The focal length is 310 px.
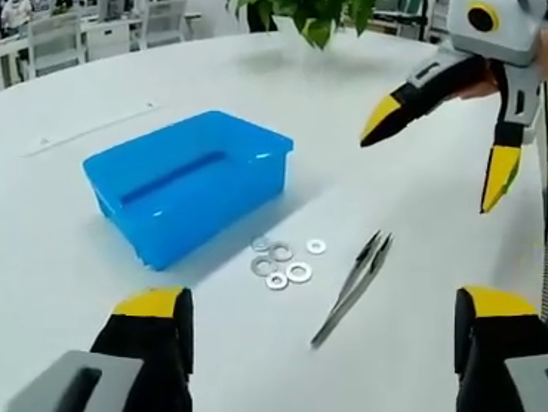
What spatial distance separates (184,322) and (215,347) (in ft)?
0.285

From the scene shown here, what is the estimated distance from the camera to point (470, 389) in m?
0.065

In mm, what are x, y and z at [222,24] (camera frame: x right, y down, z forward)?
(-582, -1805, 2773)

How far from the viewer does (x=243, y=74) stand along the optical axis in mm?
656

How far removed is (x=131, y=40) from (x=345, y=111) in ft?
8.658

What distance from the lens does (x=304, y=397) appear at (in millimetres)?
151

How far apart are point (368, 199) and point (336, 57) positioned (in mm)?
730

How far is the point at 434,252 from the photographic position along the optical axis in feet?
0.774

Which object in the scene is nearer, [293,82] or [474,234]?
[474,234]

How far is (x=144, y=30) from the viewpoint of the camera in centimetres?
232.5

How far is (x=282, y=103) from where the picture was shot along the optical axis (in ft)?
1.679

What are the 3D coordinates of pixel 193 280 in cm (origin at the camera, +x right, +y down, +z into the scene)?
(-5.9, 5.5, 21.9)

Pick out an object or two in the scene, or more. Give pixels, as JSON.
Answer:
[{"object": "blue container", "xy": [190, 181]}]

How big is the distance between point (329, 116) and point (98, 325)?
1.389ft

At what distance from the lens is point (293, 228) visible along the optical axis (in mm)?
266

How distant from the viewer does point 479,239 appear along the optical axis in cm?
24.3

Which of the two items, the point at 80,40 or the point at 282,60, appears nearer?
the point at 282,60

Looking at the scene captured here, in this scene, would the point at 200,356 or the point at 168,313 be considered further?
the point at 200,356
